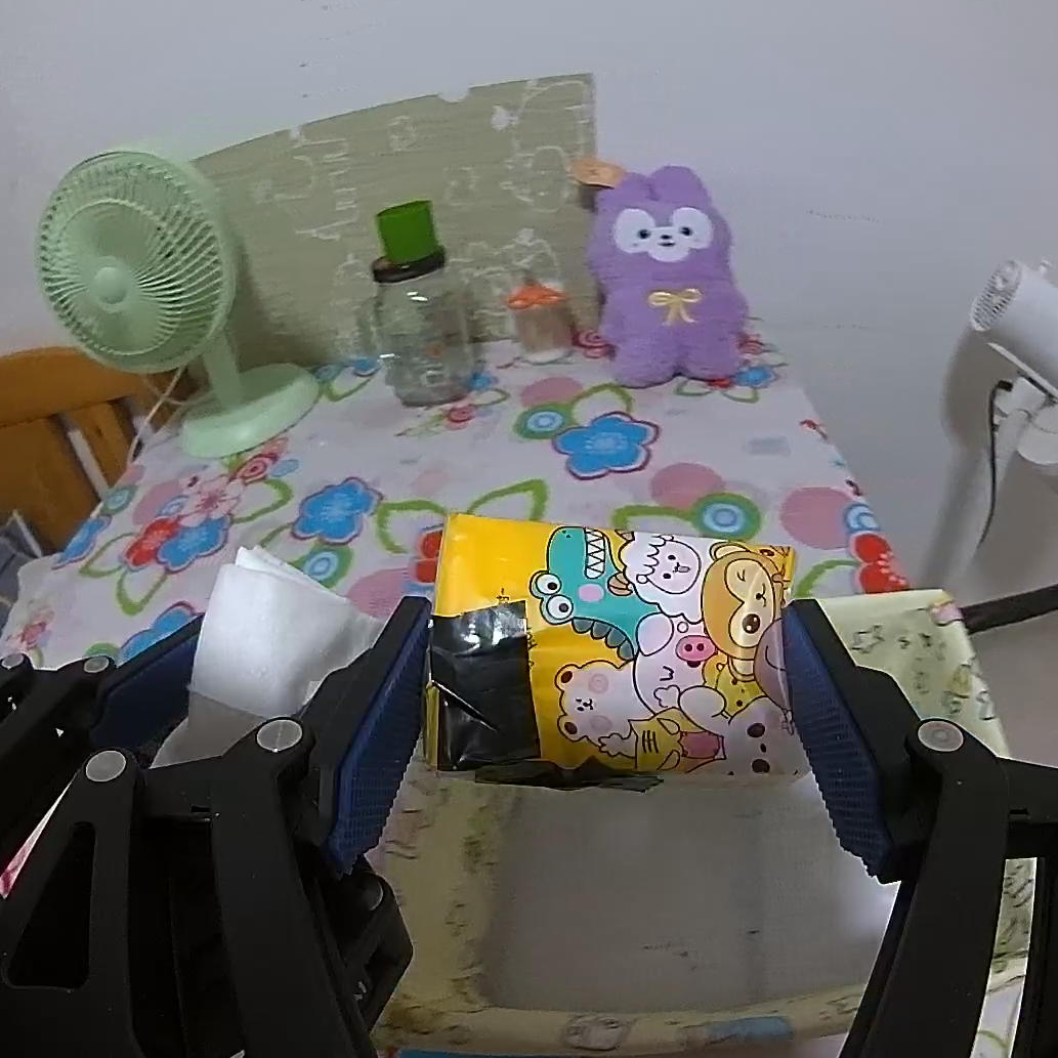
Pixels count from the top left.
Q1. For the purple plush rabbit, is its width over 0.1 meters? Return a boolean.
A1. true

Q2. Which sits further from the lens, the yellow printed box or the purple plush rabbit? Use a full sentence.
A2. In this photo, of the purple plush rabbit and the yellow printed box, the more distant one is the purple plush rabbit.

